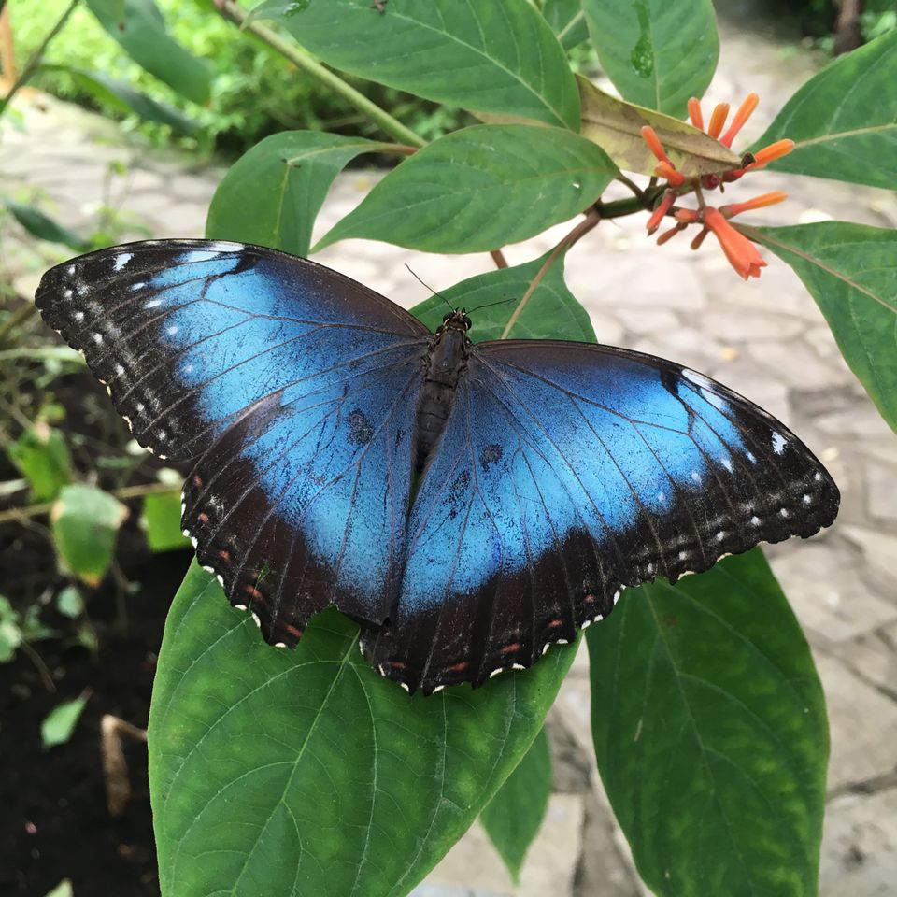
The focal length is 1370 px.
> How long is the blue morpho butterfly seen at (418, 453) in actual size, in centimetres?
12.9 cm
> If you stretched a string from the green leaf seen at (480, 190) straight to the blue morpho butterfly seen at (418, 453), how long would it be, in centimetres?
5.0 cm
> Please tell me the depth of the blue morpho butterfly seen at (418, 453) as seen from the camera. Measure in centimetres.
23.3 cm
